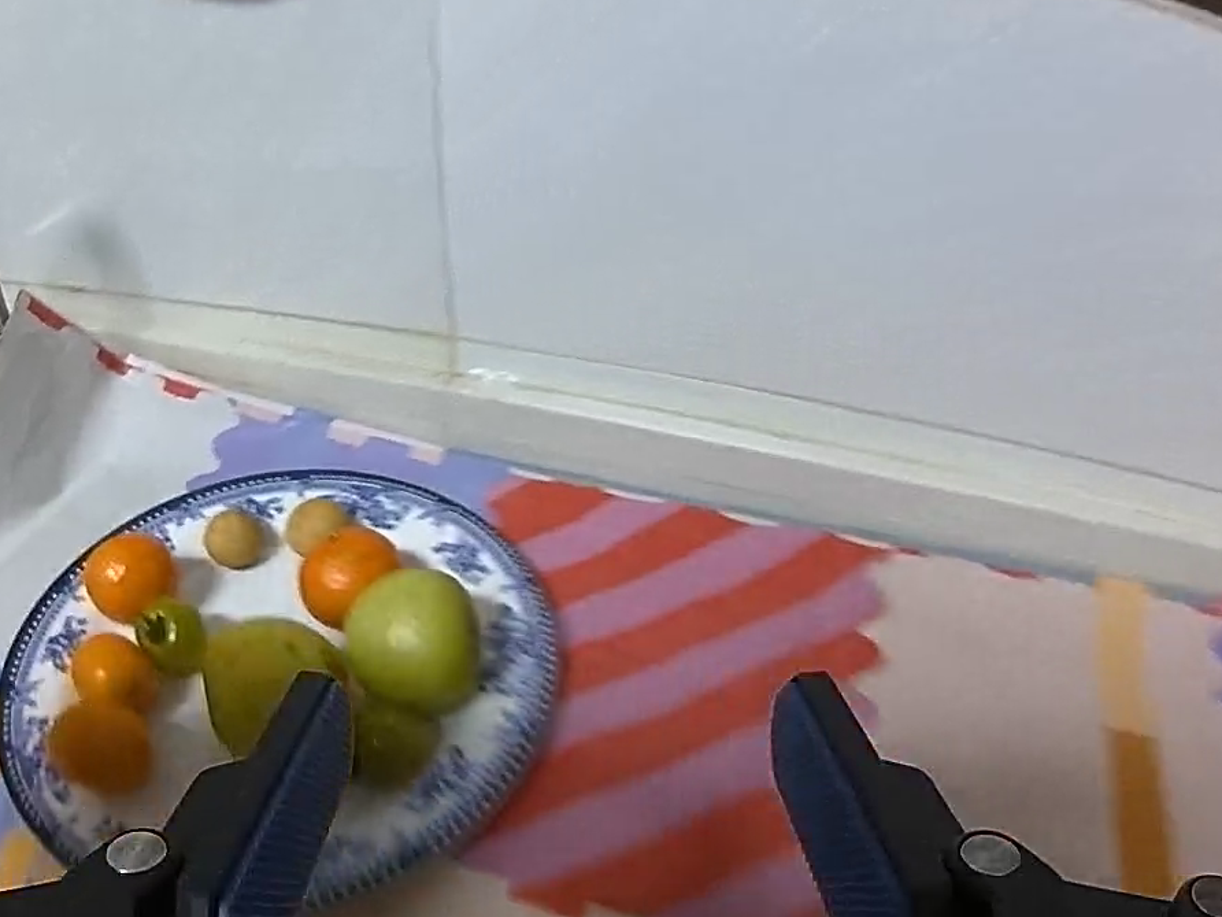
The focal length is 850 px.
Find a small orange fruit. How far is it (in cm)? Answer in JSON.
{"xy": [126, 570], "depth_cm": 29.5}
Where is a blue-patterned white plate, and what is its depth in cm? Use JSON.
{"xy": [385, 831], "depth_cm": 23.6}
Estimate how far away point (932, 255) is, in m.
0.287
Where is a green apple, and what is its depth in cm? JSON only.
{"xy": [408, 632], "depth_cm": 26.2}
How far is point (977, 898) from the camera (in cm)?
6.6
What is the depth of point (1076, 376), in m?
0.289
